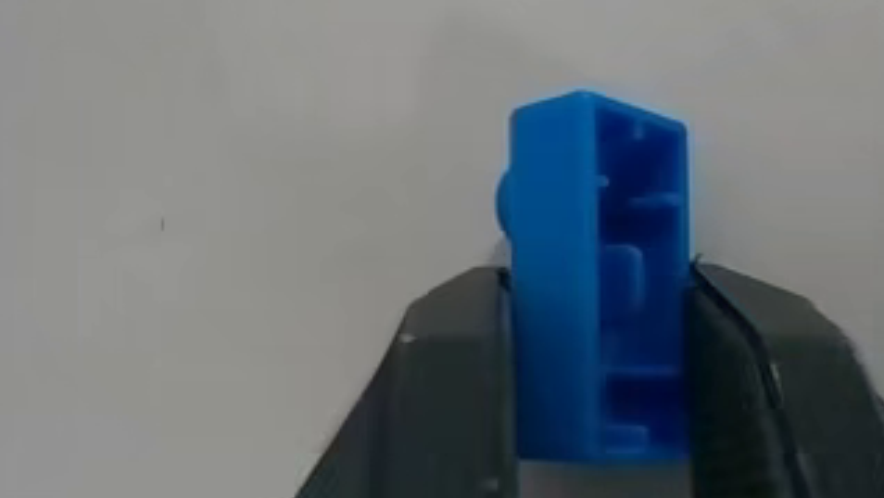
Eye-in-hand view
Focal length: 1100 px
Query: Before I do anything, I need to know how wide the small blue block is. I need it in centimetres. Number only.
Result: 1.6
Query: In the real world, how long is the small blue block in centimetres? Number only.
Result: 3.1
